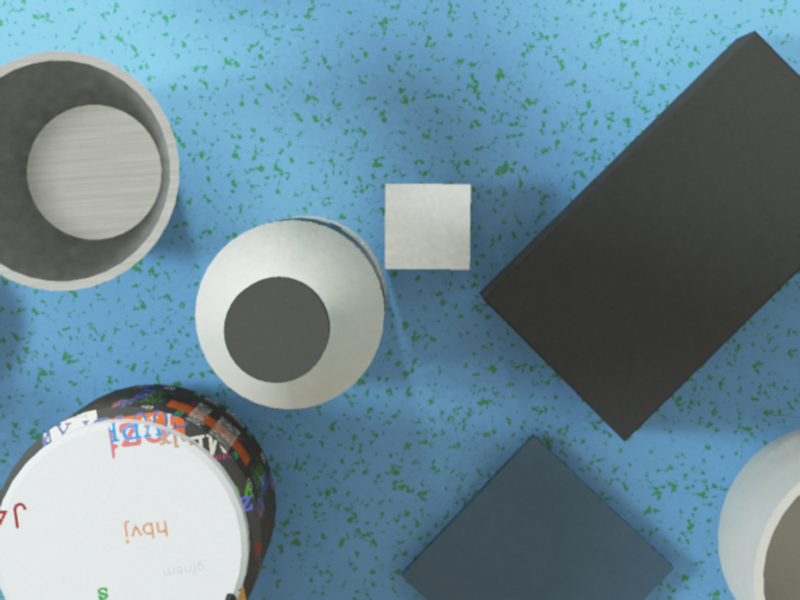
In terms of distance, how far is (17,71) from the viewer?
915mm

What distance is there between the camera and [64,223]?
1.01 metres

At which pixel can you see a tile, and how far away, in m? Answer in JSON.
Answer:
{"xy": [537, 541], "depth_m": 1.012}

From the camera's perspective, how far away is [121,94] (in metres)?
0.96

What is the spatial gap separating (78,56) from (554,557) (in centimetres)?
25.9

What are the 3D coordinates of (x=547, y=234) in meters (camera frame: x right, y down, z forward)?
(0.051, -0.023, 0.966)

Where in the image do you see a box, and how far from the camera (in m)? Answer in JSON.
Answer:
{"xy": [668, 241], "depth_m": 0.961}

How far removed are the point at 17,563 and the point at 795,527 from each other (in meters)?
0.30

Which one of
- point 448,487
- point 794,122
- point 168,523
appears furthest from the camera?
point 448,487

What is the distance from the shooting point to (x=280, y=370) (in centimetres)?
78.8

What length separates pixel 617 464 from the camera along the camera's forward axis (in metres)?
1.02

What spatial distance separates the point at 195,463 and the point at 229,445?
1.56 inches

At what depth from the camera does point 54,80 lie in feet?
3.11

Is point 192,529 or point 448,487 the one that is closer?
point 192,529

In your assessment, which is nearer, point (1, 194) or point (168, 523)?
point (168, 523)

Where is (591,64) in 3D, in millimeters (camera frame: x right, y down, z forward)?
(70, -86, 1015)

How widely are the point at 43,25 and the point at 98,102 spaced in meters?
0.04

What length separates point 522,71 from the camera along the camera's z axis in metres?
1.01

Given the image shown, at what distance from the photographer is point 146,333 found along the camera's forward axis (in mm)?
1019
